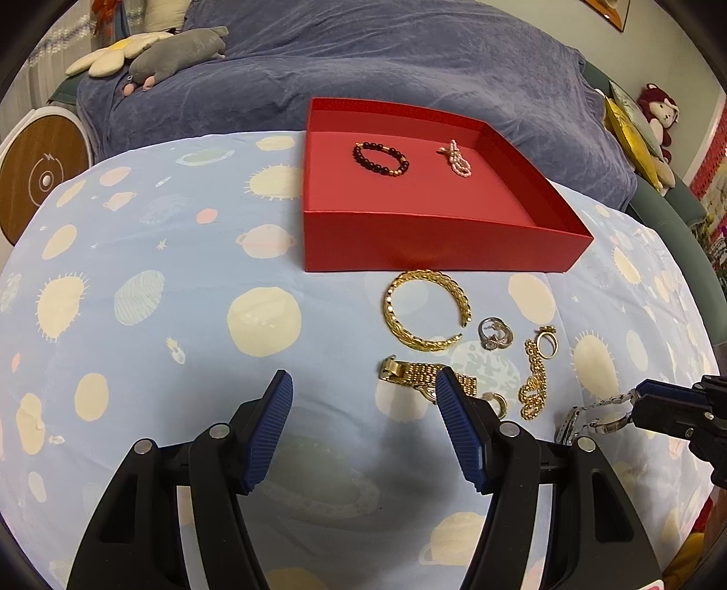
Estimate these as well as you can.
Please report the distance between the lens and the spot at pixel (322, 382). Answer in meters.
approximately 0.143 m
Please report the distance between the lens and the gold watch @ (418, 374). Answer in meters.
approximately 0.149 m
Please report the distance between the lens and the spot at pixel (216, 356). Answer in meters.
approximately 0.141 m
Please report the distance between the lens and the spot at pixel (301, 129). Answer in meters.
approximately 0.664 m
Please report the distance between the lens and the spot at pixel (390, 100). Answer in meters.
approximately 0.617 m
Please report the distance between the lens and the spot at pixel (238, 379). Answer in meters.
approximately 0.136 m
